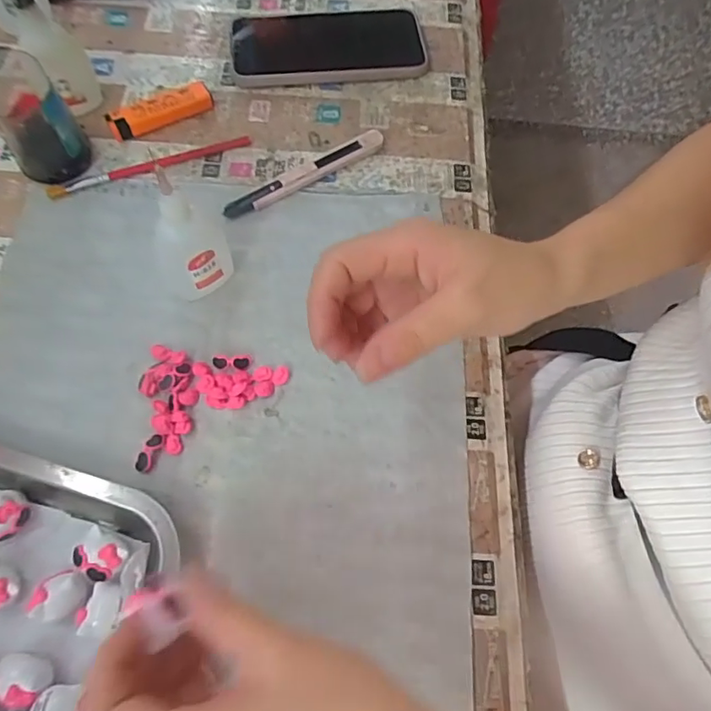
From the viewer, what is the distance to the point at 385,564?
300mm

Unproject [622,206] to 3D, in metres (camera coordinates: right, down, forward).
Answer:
(0.142, -0.079, 0.288)

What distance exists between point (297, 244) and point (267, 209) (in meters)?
0.035

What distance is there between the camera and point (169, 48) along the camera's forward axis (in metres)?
0.457

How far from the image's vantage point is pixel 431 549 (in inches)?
11.90

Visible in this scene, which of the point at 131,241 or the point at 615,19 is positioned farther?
the point at 615,19

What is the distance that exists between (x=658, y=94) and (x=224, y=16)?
140.2 cm

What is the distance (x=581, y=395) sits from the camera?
35.3cm

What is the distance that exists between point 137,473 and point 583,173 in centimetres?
136.3

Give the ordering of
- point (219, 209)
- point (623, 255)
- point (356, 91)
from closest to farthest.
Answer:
point (623, 255)
point (219, 209)
point (356, 91)

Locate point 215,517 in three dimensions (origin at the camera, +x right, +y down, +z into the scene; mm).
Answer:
(-79, 91, 306)

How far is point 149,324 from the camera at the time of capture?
0.354 meters

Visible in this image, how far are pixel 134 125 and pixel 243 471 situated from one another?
278 mm

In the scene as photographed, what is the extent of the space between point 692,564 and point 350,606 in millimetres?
167

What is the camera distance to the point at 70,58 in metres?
0.400

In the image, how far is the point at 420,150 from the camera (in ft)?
1.380

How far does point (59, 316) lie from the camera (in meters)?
0.351

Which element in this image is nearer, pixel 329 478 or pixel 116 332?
pixel 329 478

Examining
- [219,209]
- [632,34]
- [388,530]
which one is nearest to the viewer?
[388,530]

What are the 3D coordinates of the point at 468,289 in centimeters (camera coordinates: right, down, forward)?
(4.6, -2.7, 22.2)

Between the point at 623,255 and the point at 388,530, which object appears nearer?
the point at 623,255

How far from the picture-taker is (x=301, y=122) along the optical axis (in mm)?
428

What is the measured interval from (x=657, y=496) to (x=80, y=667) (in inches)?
11.67
